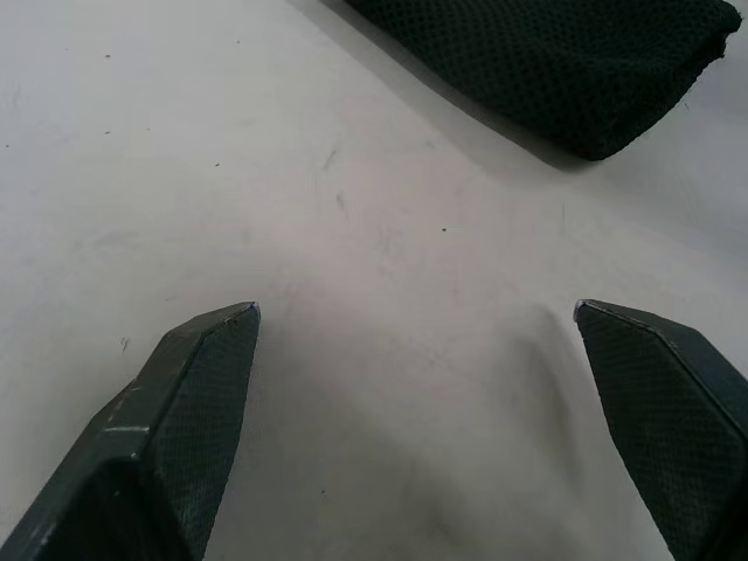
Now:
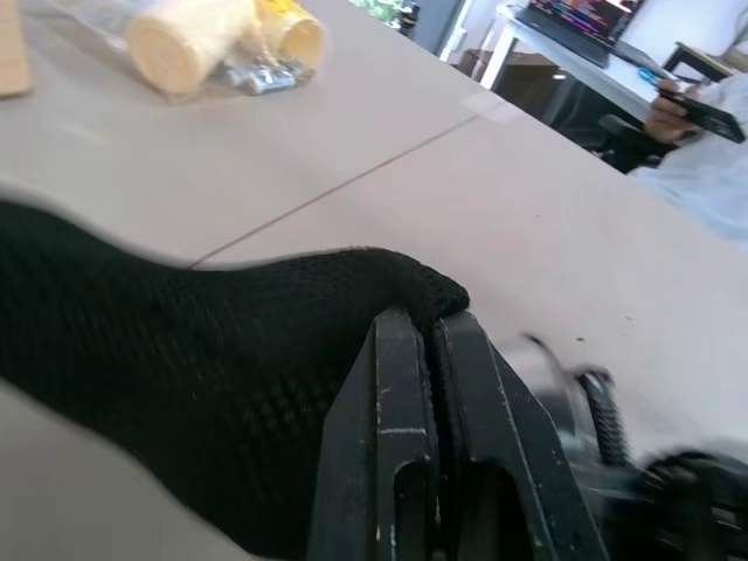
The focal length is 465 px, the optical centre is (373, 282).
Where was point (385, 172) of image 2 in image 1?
out of view
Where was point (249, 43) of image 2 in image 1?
out of view
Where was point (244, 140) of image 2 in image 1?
out of view
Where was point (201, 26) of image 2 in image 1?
out of view
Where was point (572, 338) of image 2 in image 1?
out of view
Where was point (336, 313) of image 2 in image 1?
moved
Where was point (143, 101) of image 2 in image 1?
out of view
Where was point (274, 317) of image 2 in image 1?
moved
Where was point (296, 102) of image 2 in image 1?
out of view
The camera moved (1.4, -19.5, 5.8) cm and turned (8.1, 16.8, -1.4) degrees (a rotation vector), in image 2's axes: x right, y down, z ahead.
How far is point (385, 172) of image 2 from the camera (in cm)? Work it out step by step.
Same point in image 1: out of view, so can't triangulate
Depth ≈ 35.7 cm
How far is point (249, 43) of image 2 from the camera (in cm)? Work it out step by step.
Same point in image 1: out of view, so can't triangulate
Depth ≈ 35.7 cm
